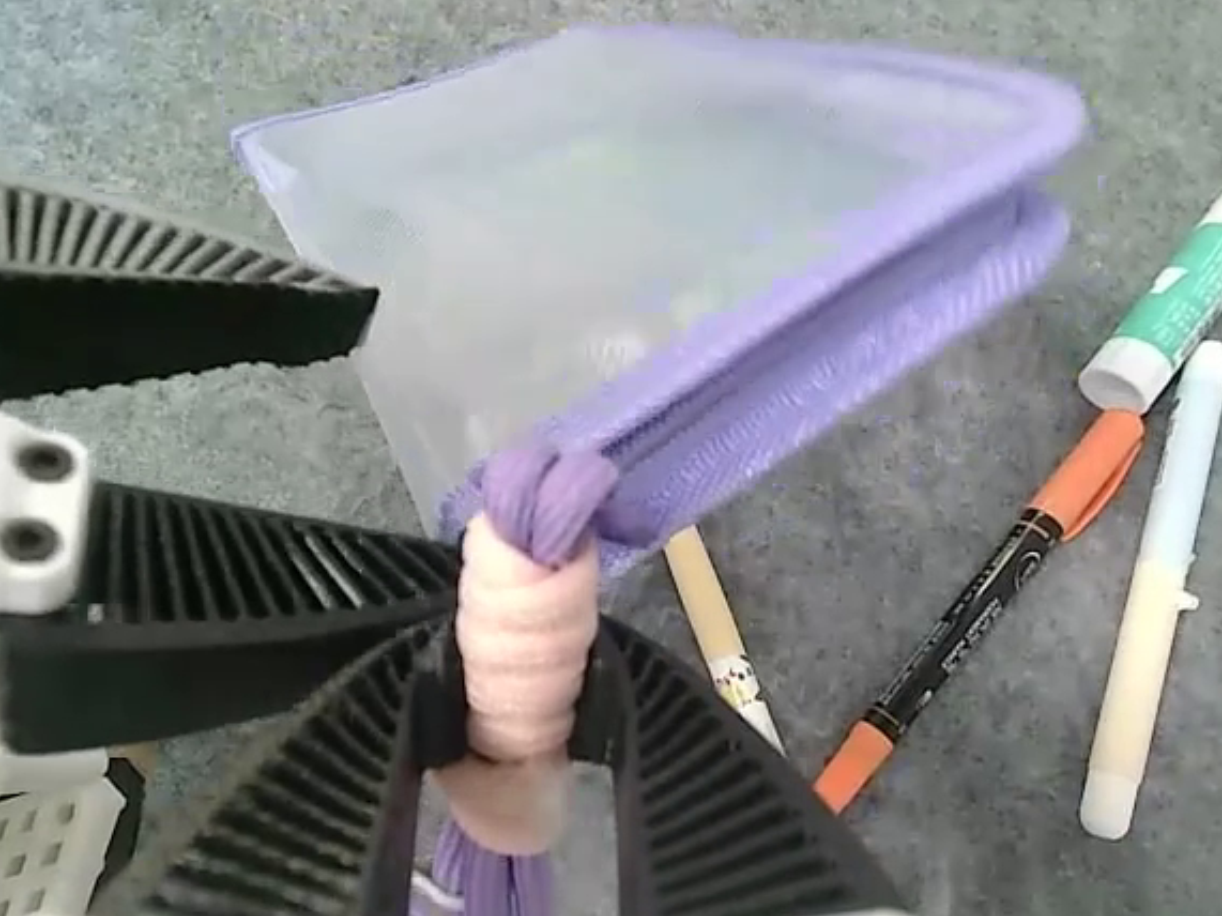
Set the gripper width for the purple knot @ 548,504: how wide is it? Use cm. roughly 1.4 cm
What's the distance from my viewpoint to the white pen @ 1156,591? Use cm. roughly 25.6 cm
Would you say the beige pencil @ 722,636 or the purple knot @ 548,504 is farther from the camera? the beige pencil
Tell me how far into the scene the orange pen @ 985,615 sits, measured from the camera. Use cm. roughly 25.7 cm
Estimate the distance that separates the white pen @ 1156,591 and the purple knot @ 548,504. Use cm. roughly 21.6 cm
